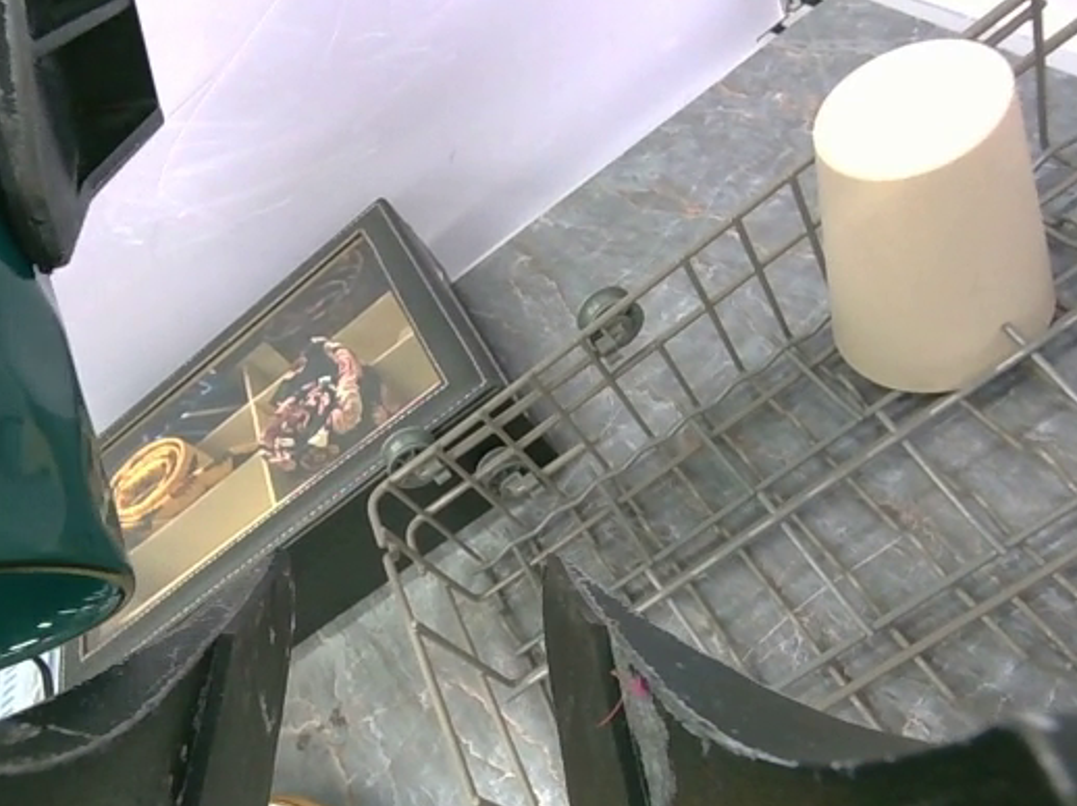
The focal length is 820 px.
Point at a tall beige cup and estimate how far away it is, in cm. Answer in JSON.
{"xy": [932, 210], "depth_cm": 28.0}
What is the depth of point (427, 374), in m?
0.465
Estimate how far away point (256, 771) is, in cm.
11.4
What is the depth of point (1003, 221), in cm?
28.8
